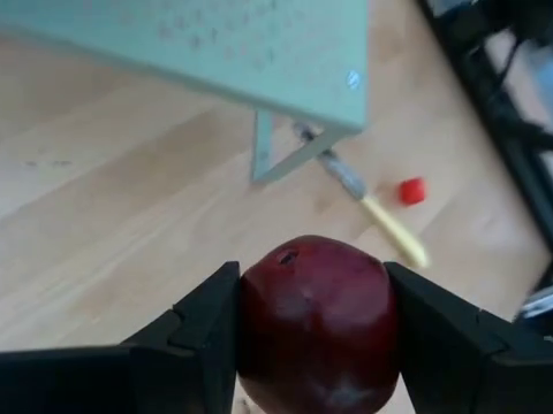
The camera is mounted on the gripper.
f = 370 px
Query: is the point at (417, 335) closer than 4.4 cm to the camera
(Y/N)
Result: N.
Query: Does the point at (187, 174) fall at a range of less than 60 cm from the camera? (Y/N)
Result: Y.
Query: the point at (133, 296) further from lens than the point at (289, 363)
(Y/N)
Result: Y.
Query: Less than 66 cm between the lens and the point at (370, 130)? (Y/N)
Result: Y.
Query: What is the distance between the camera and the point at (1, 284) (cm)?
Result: 24.9 cm.
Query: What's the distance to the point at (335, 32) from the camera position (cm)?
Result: 21.7 cm.
